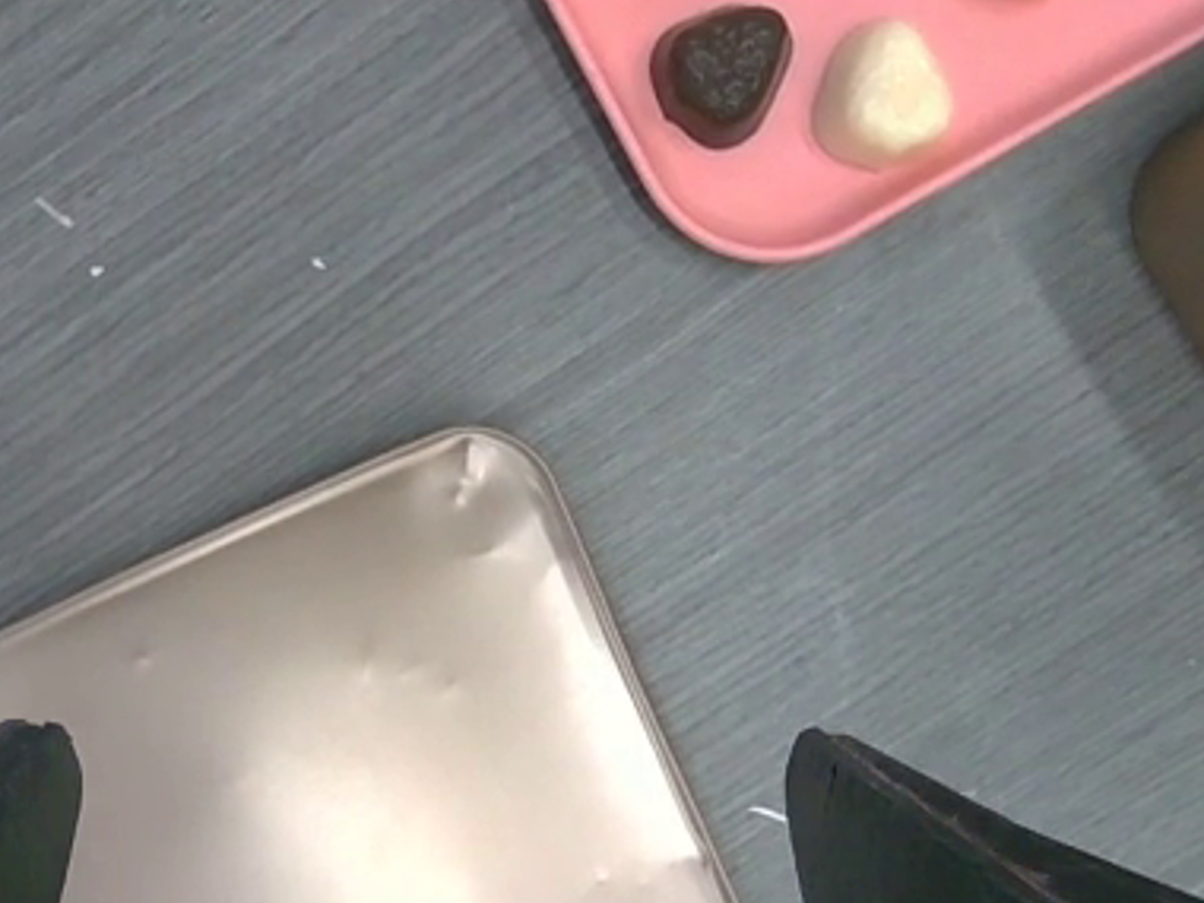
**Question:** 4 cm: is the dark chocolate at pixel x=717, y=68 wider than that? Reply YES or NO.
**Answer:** NO

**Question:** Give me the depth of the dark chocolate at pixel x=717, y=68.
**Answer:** Approx. 11.0 in

